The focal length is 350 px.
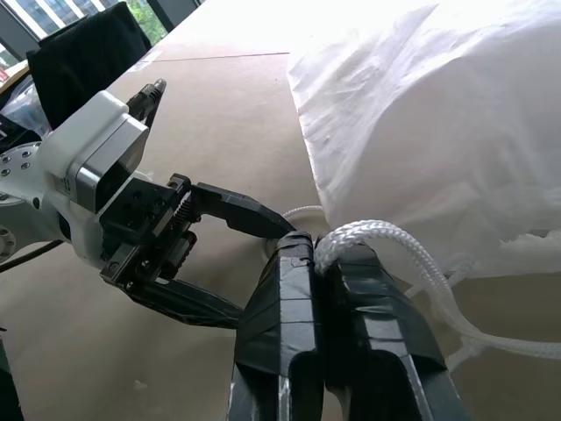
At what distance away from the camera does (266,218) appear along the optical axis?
0.621ft

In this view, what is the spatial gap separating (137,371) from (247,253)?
8.9cm

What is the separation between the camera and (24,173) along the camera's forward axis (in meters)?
0.205

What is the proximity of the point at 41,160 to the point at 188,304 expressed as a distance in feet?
0.296

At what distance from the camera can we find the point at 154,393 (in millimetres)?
176

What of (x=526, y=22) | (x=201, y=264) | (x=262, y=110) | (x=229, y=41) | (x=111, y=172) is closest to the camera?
(x=526, y=22)

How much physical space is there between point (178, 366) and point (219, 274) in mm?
54

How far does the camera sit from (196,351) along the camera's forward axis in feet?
0.585

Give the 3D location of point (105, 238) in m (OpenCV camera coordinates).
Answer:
(-0.093, 0.014, 0.185)

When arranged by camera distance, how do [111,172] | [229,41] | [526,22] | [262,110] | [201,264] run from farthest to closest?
[229,41] > [262,110] > [201,264] > [111,172] > [526,22]

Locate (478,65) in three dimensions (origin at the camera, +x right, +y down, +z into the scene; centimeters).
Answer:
(5.8, -4.2, 9.7)

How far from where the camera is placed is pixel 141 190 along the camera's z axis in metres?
0.189

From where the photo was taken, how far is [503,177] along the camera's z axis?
0.331 feet

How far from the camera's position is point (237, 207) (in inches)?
7.60

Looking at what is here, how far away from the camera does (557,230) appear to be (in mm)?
101

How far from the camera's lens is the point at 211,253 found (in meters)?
0.217

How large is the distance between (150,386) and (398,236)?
165 millimetres

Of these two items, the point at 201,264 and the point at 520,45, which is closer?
the point at 520,45

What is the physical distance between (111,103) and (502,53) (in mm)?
146

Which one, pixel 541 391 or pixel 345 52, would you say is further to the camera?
pixel 345 52

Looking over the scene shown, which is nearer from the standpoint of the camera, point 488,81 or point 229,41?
point 488,81

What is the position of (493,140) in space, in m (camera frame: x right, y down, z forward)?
(0.064, -0.021, 0.100)

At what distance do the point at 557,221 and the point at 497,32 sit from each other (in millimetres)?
57
